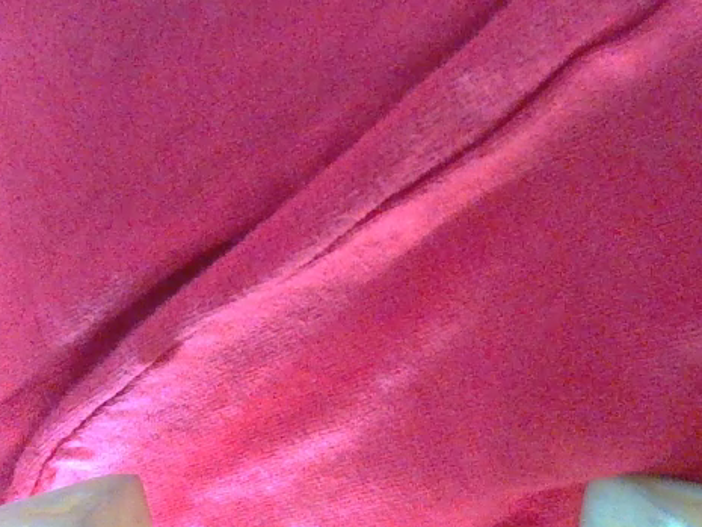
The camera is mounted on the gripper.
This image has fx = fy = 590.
camera-to-spot at pixel (535, 364) distance:
0.08 metres
the spot at pixel (563, 5) compared to the spot at pixel (397, 497), nearer:
the spot at pixel (563, 5)
dist the spot at pixel (169, 399) to the spot at pixel (535, 364):
0.06 metres
dist the spot at pixel (604, 207) to the spot at pixel (483, 379):
0.03 metres
range the spot at pixel (397, 497) to the spot at pixel (563, 5):
0.07 metres
